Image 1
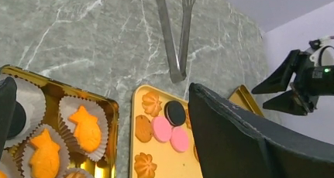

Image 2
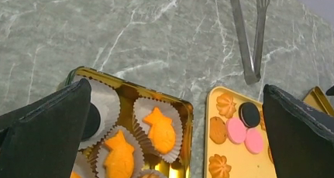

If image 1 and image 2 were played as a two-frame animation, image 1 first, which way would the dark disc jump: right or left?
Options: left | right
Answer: right
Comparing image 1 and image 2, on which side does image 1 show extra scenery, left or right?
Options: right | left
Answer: right
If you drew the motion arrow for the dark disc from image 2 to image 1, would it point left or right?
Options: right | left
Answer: left
